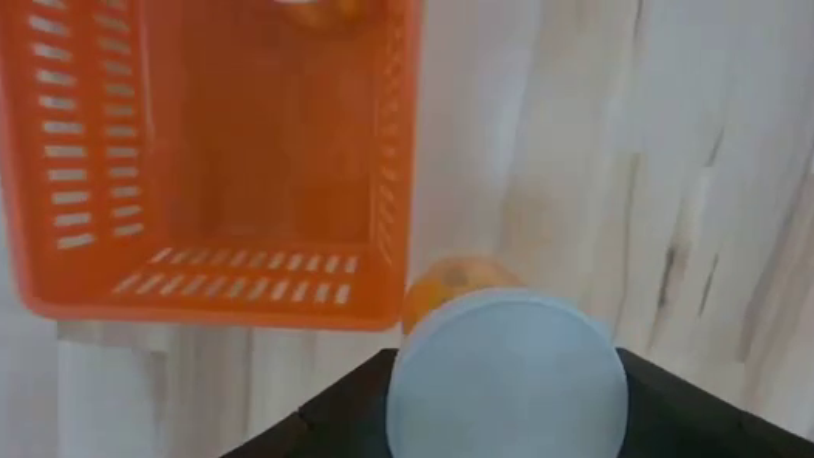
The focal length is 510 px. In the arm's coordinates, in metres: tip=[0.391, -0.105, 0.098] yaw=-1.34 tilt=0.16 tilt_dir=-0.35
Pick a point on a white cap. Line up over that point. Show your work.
White cap: pixel (509, 392)
Spot straight below the gripper: (502, 367)
Gap right in the image: about -0.002 m
Gap up in the image: about 0.005 m (measured in the arm's xy plane; from this camera angle, the point appears below the landing spot)
Image right, in the arm's axes = (cos(yaw), sin(yaw)) = (cos(-1.34), sin(-1.34)) = (0.229, -0.973)
Image up, in the arm's axes = (-sin(yaw), cos(yaw)) = (0.973, 0.229)
Move = gap right * image right + gap up * image up = -0.002 * (0.229, -0.973) + 0.005 * (0.973, 0.229) = (0.004, 0.003) m
Target = tip + move = (0.391, -0.105) + (0.004, 0.003) = (0.395, -0.102) m
Length of the move = sqrt(0.004^2 + 0.003^2) = 0.005 m
Already lined up (within 0.02 m)? 0.005 < 0.02, so yes
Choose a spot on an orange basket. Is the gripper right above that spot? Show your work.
Orange basket: pixel (203, 118)
Spot straight below the gripper: (502, 367)
Gap right in the image: about -0.097 m
Gap up in the image: about 0.061 m
Image right, in the arm's axes = (cos(yaw), sin(yaw)) = (cos(-1.34), sin(-1.34)) = (0.229, -0.973)
Image up, in the arm's axes = (-sin(yaw), cos(yaw)) = (0.973, 0.229)
Move = gap right * image right + gap up * image up = -0.097 * (0.229, -0.973) + 0.061 * (0.973, 0.229) = (0.037, 0.108) m
Target = tip + move = (0.391, -0.105) + (0.037, 0.108) = (0.428, 0.003) m
Length of the move = sqrt(0.037^2 + 0.108^2) = 0.114 m
Lined up (within 0.02 m)? 0.114 >= 0.02, so no
